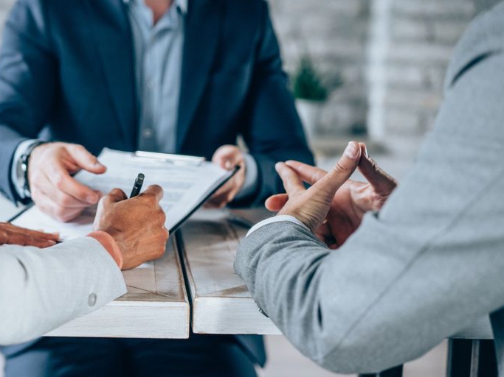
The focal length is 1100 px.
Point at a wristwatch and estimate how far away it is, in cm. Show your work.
Pixel: (23, 171)
Edges: (23, 202), (32, 143)
Apparent size = √((32 − 23)² + (202 − 143)²) = 60 px
True size ≈ 8.4 cm
Distance = focal length × true size ÷ apparent size = 1100 × 8.4 ÷ 60 = 154.0 cm
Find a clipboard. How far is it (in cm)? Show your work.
Pixel: (123, 172)
Edges: (10, 221), (238, 168)
Apparent size = √((238 − 10)² + (221 − 168)²) = 234 px
True size ≈ 31.2 cm
Distance = focal length × true size ÷ apparent size = 1100 × 31.2 ÷ 234 = 146.7 cm
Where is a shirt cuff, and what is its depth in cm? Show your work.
Pixel: (15, 160)
Edges: (17, 194), (23, 141)
Apparent size = √((23 − 17)² + (194 − 141)²) = 53 px
True size ≈ 7.8 cm
Distance = focal length × true size ÷ apparent size = 1100 × 7.8 ÷ 53 = 161.9 cm
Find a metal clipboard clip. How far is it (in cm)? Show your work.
Pixel: (170, 158)
Edges: (133, 154), (204, 161)
Apparent size = √((204 − 133)² + (161 − 154)²) = 71 px
True size ≈ 10.0 cm
Distance = focal length × true size ÷ apparent size = 1100 × 10.0 ÷ 71 = 154.9 cm
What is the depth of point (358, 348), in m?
1.06
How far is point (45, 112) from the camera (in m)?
1.82
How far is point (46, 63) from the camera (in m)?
1.80
